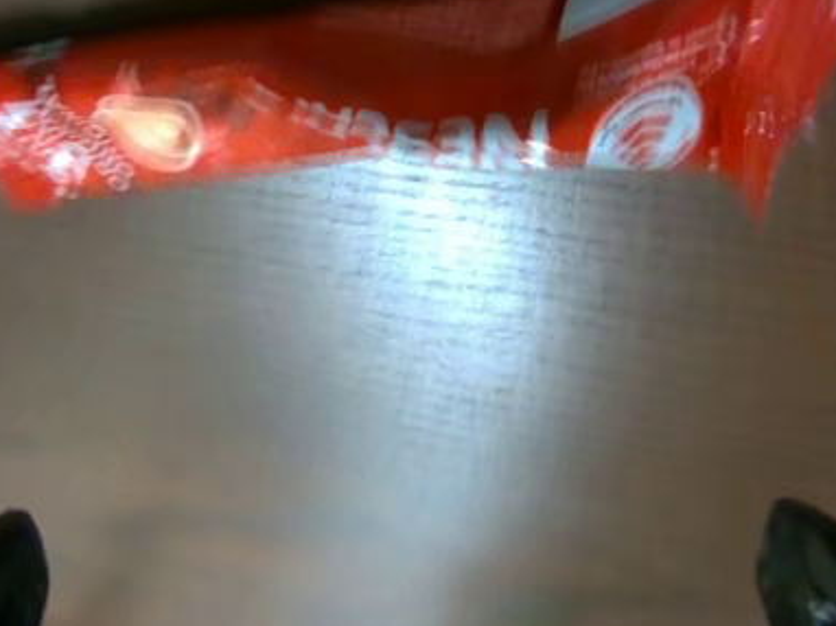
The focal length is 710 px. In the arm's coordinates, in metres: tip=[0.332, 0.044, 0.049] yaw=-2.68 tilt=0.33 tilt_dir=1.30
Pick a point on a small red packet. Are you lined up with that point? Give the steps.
Small red packet: at (651, 64)
Going straight down, the gripper lands at: (460, 296)
Offset right in the image ≈ 0.022 m
Offset up in the image ≈ 0.058 m
Image right, in the arm's axes = (cos(yaw), sin(yaw)) = (cos(-2.68), sin(-2.68)) = (-0.895, -0.445)
Image up, in the arm's axes = (-sin(yaw), cos(yaw)) = (0.445, -0.895)
Move = offset right × image right + offset up × image up = 0.022 × (-0.895, -0.445) + 0.058 × (0.445, -0.895) = (0.006, -0.062) m
New position = tip + move = (0.332, 0.044) + (0.006, -0.062) = (0.338, -0.018) m
Distance to move = √(0.006² + (-0.062)²) = 0.062 m
Lined up (within 0.02 m)? 0.062 ≥ 0.02, so no
